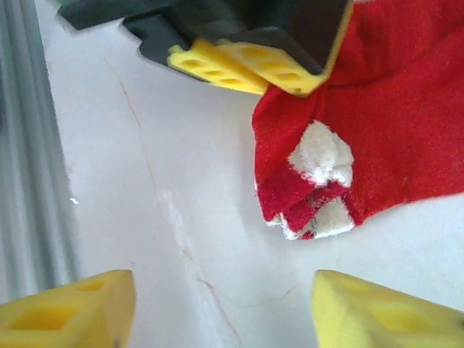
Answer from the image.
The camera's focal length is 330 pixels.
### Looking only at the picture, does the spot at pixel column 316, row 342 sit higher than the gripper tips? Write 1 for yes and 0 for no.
0

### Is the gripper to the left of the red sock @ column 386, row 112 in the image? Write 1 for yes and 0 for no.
1

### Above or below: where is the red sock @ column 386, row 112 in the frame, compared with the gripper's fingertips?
above

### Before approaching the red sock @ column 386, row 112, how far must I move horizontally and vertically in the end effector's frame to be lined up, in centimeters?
7.2 to the right and 3.1 up

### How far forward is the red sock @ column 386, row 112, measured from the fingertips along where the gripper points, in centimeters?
7.1

